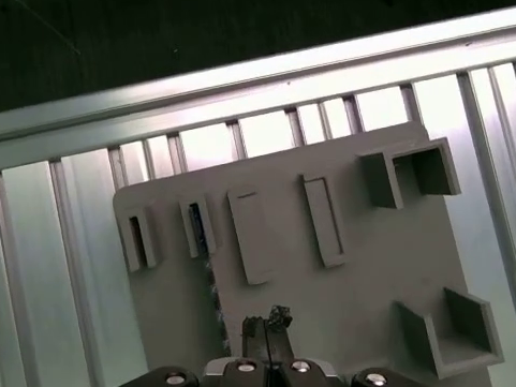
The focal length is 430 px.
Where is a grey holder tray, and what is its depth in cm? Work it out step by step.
Pixel: (332, 229)
Endpoints: (142, 332), (458, 260)
Size in the image = √((458 − 142)² + (332 − 260)²) = 324 px
True size ≈ 20.6 cm
Distance from the camera = focal length × true size / size in the image = 430 × 20.6 / 324 = 27.3 cm
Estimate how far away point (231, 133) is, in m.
0.28
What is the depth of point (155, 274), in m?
0.27
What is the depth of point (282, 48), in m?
1.08
